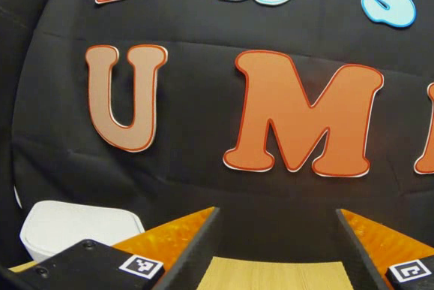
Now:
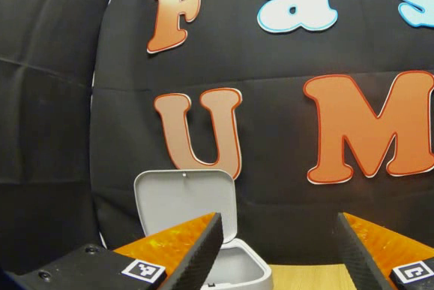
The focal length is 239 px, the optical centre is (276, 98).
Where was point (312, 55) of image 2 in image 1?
[255, 29]
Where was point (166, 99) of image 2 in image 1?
[97, 50]
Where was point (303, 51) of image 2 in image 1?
[247, 22]
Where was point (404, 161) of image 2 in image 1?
[333, 161]
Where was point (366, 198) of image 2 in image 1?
[285, 194]
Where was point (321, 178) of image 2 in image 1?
[238, 163]
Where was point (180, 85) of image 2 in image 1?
[115, 38]
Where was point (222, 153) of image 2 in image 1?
[137, 116]
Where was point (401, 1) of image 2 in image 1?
out of view
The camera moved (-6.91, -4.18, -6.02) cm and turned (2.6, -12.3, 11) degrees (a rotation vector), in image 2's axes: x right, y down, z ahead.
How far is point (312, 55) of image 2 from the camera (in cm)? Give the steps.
Same point in image 1: (255, 29)
Lens distortion: too large to triangulate
Depth ≈ 73.0 cm
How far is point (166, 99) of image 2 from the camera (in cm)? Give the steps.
Same point in image 1: (97, 50)
Lens distortion: too large to triangulate
Depth ≈ 80.9 cm
